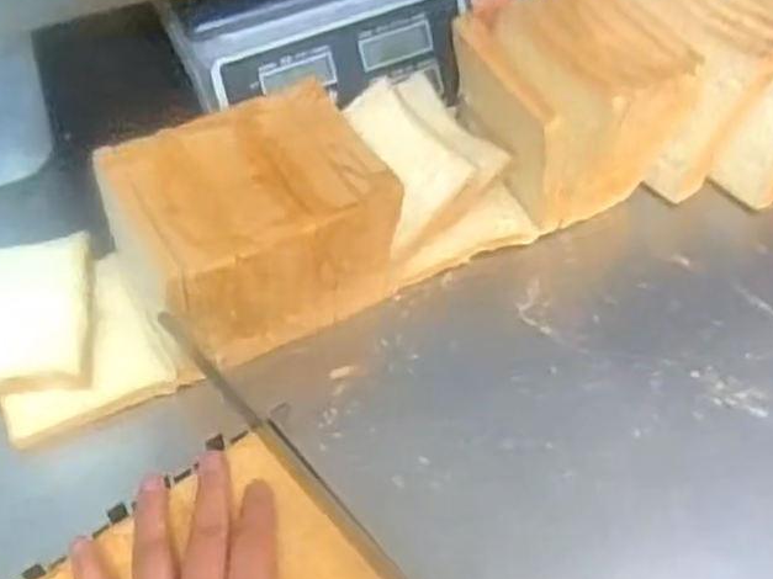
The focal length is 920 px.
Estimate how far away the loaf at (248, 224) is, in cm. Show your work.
Endpoints: (126, 271), (399, 182)
True size ≈ 19.0 cm
Size in pixels = √((399 - 126)² + (271 - 182)²) = 287 px
Distance = focal length × true size / size in pixels = 920 × 19.0 / 287 = 60.9 cm
